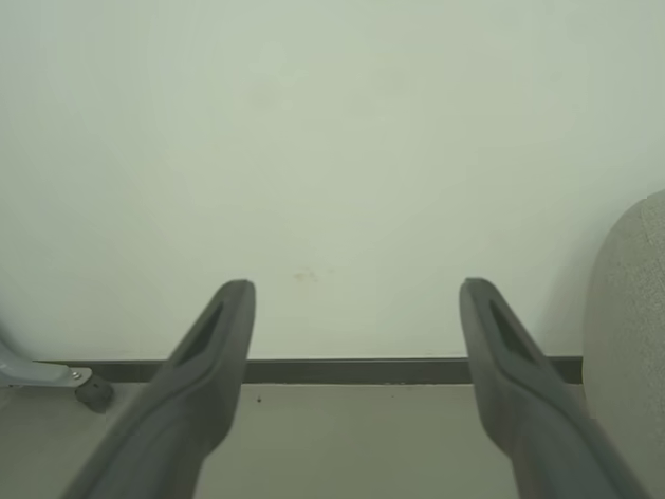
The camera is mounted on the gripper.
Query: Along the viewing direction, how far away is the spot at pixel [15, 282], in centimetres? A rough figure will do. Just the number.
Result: 90
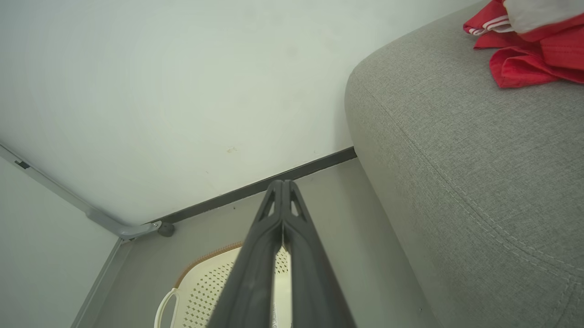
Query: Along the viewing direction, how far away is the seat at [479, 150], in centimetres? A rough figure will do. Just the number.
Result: 21
